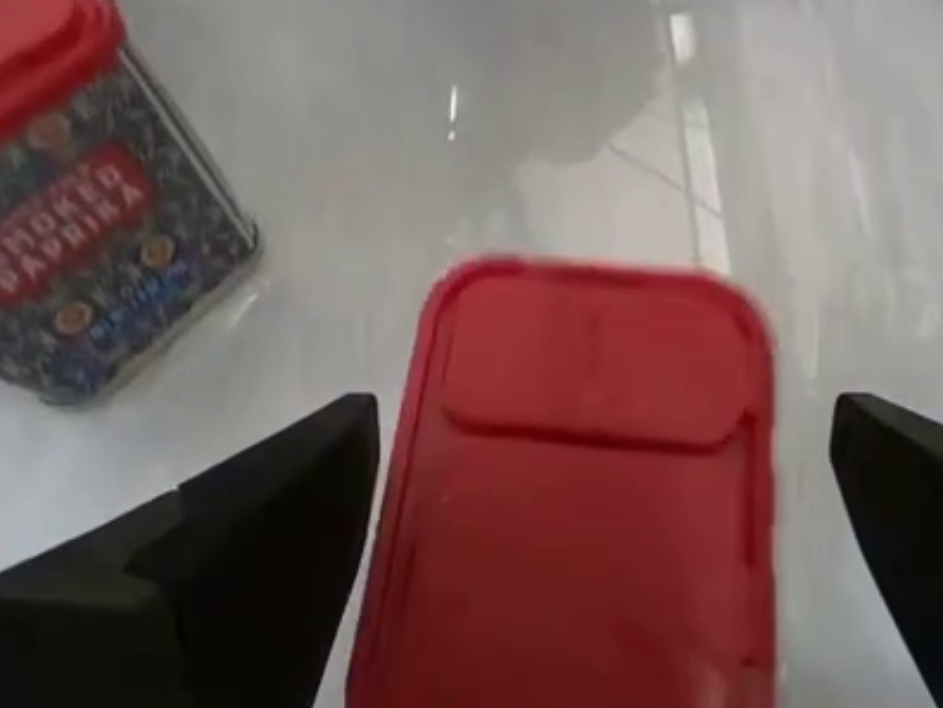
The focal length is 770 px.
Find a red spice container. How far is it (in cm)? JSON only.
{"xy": [1, 198], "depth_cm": 13.8}
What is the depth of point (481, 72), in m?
0.22
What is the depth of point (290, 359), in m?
0.18
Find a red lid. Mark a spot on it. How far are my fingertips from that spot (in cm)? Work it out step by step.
Where the fingertips would meet: at (610, 424), depth ≈ 11.0 cm
Red lid: at (571, 592), depth ≈ 8.4 cm
Ahead = object depth − fingertip depth = 8.4 − 11.0 = -2.6 cm
Right of the fingertips ≈ -0.7 cm
Down from the fingertips ≈ 1.4 cm
Distance = √(ahead² + right² + down²) = √((-2.6)² + (-0.7)² + 1.4²) = 3.0 cm
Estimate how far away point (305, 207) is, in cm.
20.2
